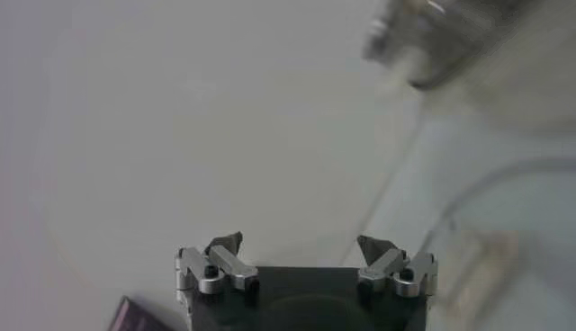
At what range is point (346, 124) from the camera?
65.7cm

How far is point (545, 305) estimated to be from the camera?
0.26m

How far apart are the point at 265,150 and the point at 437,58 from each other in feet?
1.46

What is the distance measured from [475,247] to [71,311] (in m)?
0.96

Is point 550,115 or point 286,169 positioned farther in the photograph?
point 286,169

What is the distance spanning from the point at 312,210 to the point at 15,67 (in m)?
0.75

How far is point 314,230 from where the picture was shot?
0.70 meters

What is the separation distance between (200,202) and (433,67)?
0.58m

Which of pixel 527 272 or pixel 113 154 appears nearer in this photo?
pixel 527 272

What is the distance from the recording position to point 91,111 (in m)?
0.68

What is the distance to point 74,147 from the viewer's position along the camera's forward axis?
699mm

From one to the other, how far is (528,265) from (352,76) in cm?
46.4

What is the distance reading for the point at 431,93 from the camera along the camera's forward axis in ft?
1.10

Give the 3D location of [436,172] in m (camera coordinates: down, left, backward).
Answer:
(0.009, -0.253, -0.508)

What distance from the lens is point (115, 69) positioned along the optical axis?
0.66 m

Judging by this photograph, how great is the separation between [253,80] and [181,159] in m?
0.25

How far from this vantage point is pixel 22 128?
2.270 ft

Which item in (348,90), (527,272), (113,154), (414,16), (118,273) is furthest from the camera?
(118,273)

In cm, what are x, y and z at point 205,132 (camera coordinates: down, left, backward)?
(-7.8, 19.2, -67.7)

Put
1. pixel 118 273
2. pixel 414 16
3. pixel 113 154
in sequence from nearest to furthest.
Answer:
pixel 414 16 → pixel 113 154 → pixel 118 273

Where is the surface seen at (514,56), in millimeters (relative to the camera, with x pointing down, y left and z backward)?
(-98, -199, -259)

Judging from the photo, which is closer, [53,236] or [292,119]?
[292,119]

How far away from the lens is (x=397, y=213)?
1.885 ft
